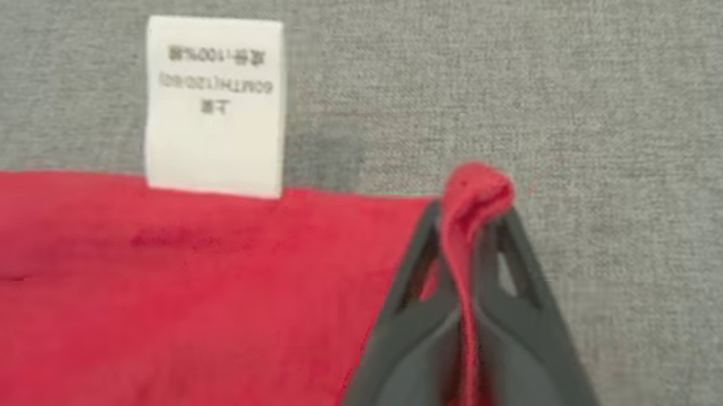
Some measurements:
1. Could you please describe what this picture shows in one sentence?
A dark gripper is pinching the edge of a piece of red fabric that has a white printed tag attached, all against a grey woven-looking background.
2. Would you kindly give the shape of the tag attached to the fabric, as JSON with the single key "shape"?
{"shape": "rectangular"}
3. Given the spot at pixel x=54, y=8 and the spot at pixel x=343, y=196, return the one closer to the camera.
The spot at pixel x=343, y=196
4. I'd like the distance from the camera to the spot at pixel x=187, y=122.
141 mm
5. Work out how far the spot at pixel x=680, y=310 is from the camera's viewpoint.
118 mm
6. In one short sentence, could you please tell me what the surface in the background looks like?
It is a grey surface with a woven, fabric-like texture.
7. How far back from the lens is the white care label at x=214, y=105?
137 mm
